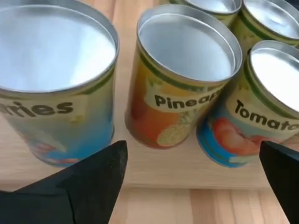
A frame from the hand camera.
- Can you tell me the distance from the gripper's fingers to the cans at [185, 81]? Report lengths in mm.
- 36 millimeters
